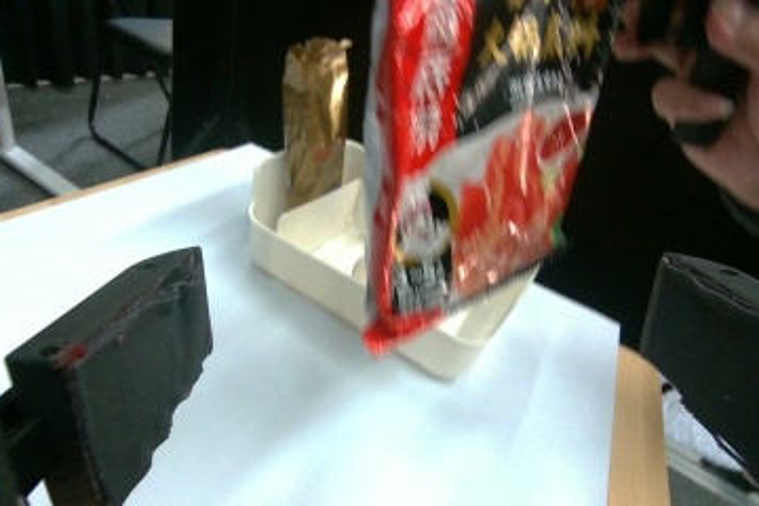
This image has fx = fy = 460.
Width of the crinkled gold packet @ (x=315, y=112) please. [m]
~0.054 m
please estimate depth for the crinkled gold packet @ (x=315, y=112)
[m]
~0.370 m
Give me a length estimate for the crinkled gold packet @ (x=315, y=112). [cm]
~13.3 cm
